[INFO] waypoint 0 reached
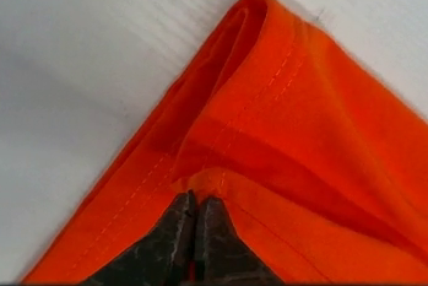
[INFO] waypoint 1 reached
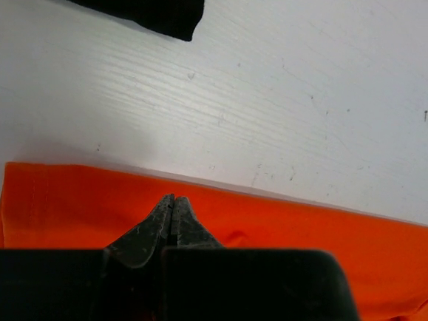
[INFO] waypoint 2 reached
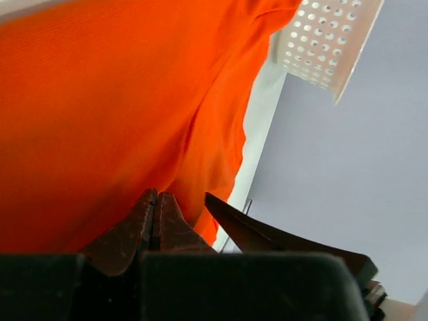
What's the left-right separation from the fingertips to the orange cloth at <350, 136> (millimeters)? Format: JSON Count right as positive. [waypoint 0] {"right_mm": 59}
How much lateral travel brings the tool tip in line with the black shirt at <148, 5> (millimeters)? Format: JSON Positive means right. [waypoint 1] {"right_mm": -12}
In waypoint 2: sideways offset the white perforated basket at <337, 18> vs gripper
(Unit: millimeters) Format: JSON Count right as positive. {"right_mm": 175}
